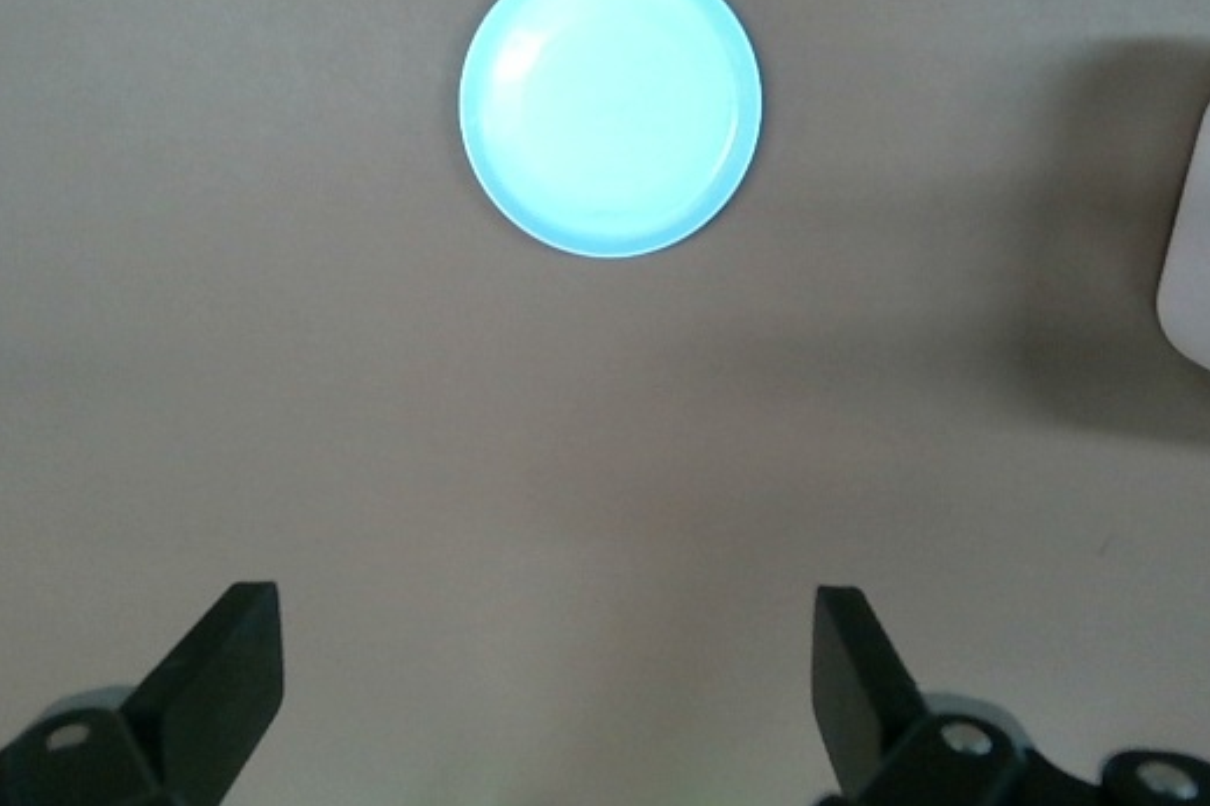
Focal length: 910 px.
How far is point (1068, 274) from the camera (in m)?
0.588
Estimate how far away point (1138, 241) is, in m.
0.583
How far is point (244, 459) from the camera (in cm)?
62.8
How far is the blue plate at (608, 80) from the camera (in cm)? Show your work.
True size ≈ 18.5 cm
Opposite edges: (461, 103), (760, 103)
Size in pixels = 760 − 461 = 299 px
Depth = focal length × true size / size in pixels = 910 × 18.5 / 299 = 56.3 cm
